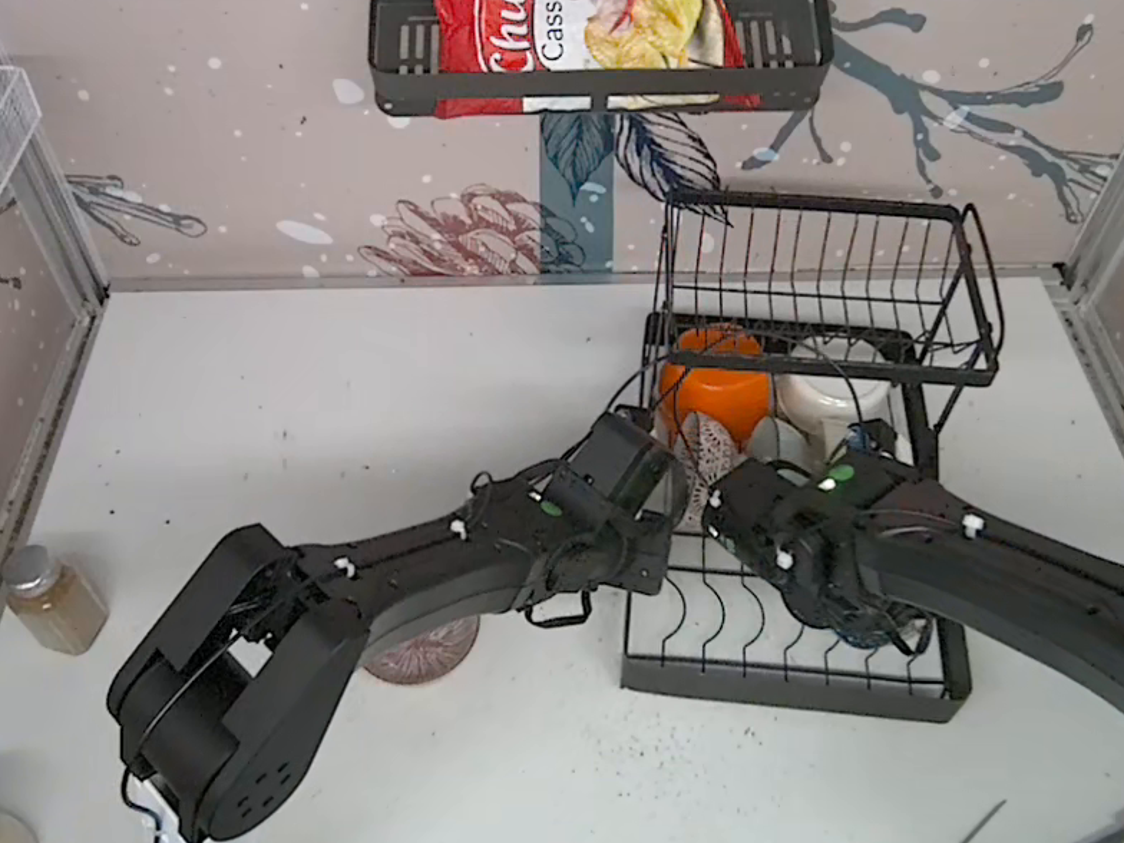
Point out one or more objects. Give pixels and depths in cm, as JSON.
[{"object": "glass jar with amber contents", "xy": [50, 598], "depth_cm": 88.2}]
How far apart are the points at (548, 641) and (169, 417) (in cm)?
49.0
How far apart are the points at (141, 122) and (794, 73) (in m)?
0.681
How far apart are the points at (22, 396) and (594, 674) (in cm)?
69.6
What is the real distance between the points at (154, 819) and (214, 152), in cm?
76.1
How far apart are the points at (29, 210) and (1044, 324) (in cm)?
115.9
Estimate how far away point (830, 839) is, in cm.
83.4
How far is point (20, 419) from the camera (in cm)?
115.5
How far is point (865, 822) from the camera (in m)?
0.845
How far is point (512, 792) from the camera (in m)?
0.858
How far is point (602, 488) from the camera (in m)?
0.731
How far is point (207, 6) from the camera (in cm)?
101.6
